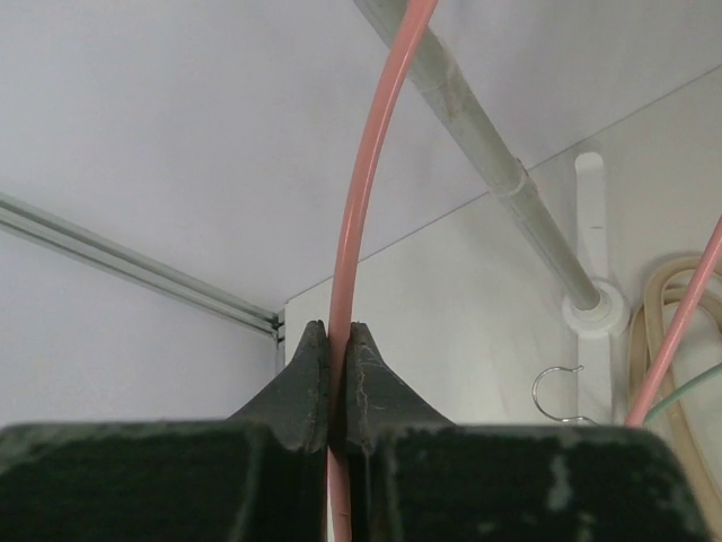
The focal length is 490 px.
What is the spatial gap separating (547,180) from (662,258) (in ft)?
0.541

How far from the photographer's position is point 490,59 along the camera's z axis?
48.2cm

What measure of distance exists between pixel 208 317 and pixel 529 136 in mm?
540

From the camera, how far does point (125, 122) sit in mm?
502

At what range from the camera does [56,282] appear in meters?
0.604

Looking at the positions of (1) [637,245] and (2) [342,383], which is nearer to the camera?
(2) [342,383]

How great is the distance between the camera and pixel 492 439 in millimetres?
33

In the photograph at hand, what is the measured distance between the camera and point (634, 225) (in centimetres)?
50.6

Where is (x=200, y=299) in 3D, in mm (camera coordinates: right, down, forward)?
(-255, 46, 759)

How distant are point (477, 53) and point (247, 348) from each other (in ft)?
1.873

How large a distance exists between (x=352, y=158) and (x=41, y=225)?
40.1 cm

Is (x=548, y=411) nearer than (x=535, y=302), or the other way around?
(x=548, y=411)

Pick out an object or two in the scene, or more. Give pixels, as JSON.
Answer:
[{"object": "pink hanger", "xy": [362, 169]}]

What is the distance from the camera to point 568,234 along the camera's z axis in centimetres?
54.7

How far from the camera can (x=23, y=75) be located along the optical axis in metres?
0.448

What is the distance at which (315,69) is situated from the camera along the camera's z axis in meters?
0.474

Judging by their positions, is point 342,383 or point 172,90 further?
point 172,90

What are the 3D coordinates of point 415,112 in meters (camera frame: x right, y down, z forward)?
(0.059, -0.172, 0.527)
